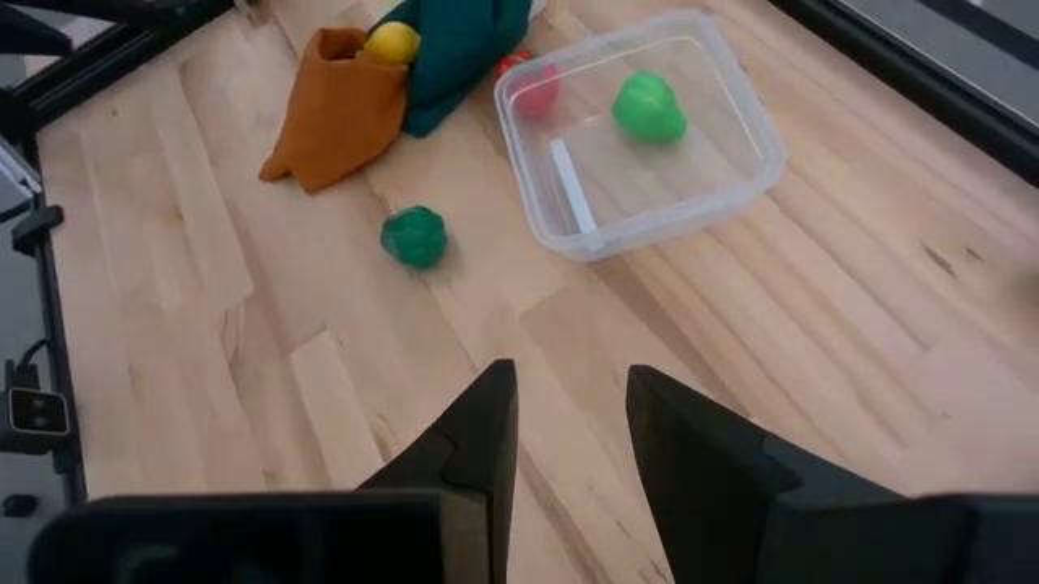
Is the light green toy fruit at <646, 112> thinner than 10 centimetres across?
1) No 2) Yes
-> 2
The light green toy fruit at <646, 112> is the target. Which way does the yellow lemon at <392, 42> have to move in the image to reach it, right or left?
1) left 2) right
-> 2
